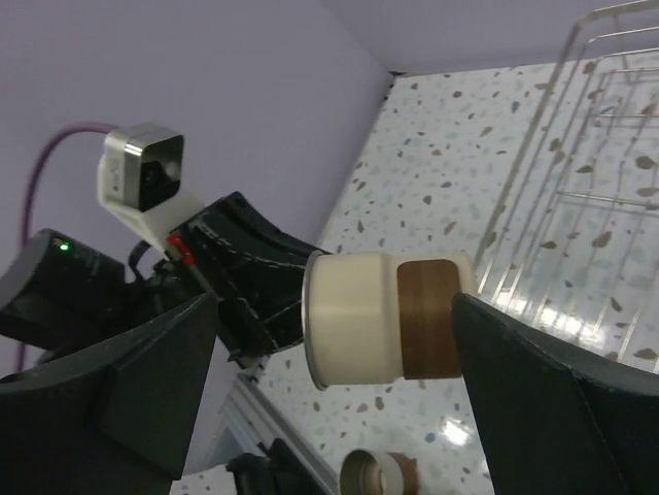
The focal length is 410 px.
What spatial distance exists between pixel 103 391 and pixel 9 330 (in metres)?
0.221

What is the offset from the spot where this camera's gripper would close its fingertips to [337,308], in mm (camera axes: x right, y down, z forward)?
(1, 8, 39)

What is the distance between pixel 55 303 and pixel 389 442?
482 millimetres

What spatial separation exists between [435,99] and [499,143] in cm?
18.6

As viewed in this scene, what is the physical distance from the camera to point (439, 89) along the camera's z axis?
2.451 feet

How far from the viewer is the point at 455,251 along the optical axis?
607 mm

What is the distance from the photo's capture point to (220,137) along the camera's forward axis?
27.97 inches

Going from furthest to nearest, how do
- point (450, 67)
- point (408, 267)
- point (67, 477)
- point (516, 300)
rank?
point (450, 67) → point (516, 300) → point (408, 267) → point (67, 477)

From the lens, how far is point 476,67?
70.2cm

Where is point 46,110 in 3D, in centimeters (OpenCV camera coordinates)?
(-40.6, -19.9, 55.8)

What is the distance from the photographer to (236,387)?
0.861 metres

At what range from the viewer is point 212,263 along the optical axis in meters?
0.236

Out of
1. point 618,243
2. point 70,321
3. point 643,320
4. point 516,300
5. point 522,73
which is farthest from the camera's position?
point 522,73

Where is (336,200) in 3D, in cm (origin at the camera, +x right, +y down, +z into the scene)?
(-0.3, -11.5, 88.0)

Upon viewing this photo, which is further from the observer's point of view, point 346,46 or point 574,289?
point 346,46

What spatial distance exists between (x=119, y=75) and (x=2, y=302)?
49.3 centimetres

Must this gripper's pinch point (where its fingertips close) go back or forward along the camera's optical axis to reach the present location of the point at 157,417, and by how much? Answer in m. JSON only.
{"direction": "back", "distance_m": 0.048}

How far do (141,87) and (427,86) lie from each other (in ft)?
1.647

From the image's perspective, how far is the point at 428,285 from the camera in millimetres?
190

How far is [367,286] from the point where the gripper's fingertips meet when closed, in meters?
0.045

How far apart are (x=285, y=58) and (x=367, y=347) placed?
0.696 metres

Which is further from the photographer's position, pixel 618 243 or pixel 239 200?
pixel 618 243

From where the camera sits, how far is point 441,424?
533 millimetres

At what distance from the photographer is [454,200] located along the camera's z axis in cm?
64.0

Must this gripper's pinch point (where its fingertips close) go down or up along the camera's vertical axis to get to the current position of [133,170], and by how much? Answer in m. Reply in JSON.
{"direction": "up", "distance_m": 0.062}

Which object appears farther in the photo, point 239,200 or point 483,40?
point 483,40

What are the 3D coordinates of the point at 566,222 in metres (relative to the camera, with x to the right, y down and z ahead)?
(0.289, -0.040, 0.507)
